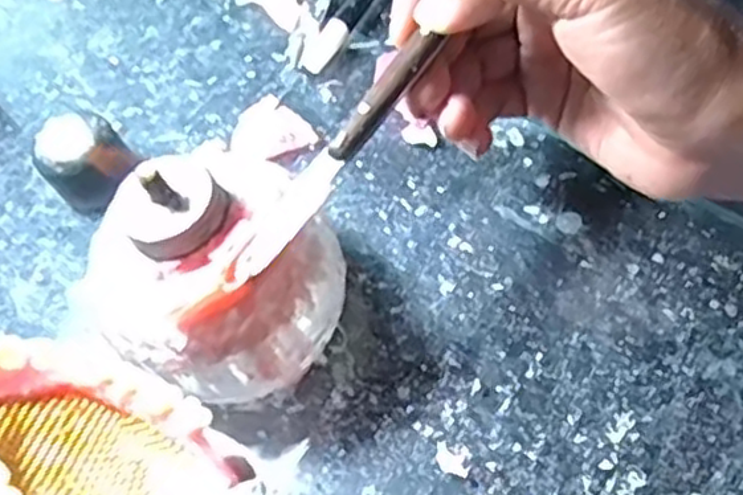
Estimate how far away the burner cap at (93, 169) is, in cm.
31.3
